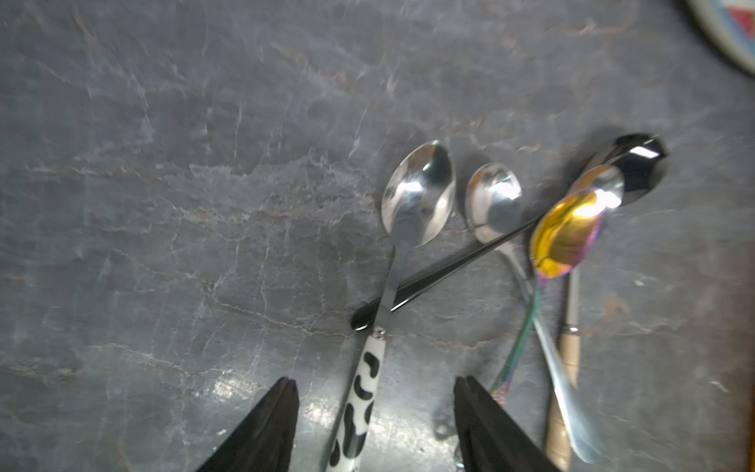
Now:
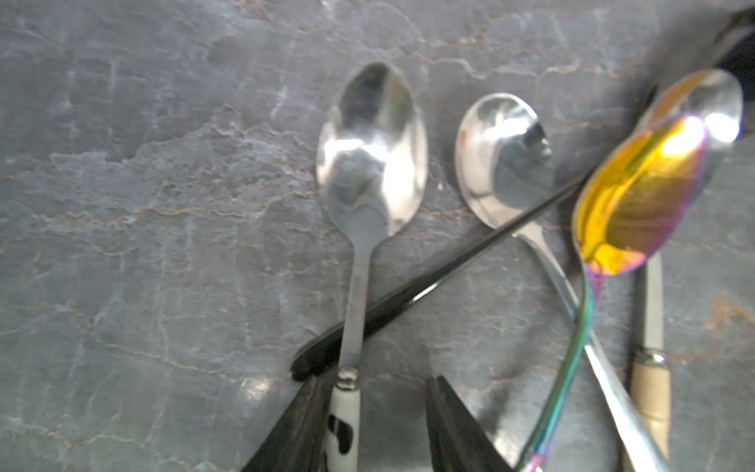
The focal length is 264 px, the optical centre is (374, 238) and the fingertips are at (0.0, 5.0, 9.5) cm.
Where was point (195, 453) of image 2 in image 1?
[280, 383]
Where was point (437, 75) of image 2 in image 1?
[455, 143]
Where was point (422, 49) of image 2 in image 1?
[446, 125]
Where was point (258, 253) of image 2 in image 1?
[334, 247]
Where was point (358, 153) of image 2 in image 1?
[414, 193]
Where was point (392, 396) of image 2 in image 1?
[416, 348]
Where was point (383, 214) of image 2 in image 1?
[420, 230]
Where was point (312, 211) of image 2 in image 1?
[371, 222]
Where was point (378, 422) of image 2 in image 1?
[406, 365]
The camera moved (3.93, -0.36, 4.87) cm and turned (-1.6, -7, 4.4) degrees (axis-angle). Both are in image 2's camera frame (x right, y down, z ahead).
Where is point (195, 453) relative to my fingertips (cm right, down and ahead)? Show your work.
In image 1: (280, 383)
Lens distortion: small
Without the rotation = (280, 383) rotated by (1.6, 7, -4.4) degrees = (326, 374)
Parallax in x = 326 - 195 = 131 px
Pixels from centre = 326 - 374 = -48 px
Depth = (focal length * move right - pixels from centre * move ahead) / parallax = (264 * 3.93 - (-48) * 4.87) / 131 = (1037.52 - (-233.76)) / 131 = 1271.28 / 131 = 9.7 cm
Right of the camera ~ -6.6 cm
Down from the camera ~ 7.4 cm
From the fingertips = (right, down, depth) - fingertips = (-6.6, 7.4, 9.7) - (0.0, 5.0, 9.5) = (-6.6, 2.4, 0.2) cm
Would closing now pinch that exact spot? no
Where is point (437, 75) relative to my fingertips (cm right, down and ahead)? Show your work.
In image 1: (455, 143)
Lens distortion: small
Without the rotation = (455, 143) rotated by (1.6, 7, -4.4) degrees = (485, 122)
Parallax in x = 485 - 437 = 48 px
Pixels from centre = 485 - 374 = 111 px
Depth = (focal length * move right - pixels from centre * move ahead) / parallax = (264 * 3.93 - 111 * 4.87) / 48 = (1037.52 - 540.57) / 48 = 496.95 / 48 = 10.4 cm
Right of the camera ~ 2.5 cm
Down from the camera ~ -6.0 cm
From the fingertips = (right, down, depth) - fingertips = (2.5, -6.0, 10.4) - (0.0, 5.0, 9.5) = (2.5, -11.0, 0.9) cm
Would closing now pinch that exact spot? no
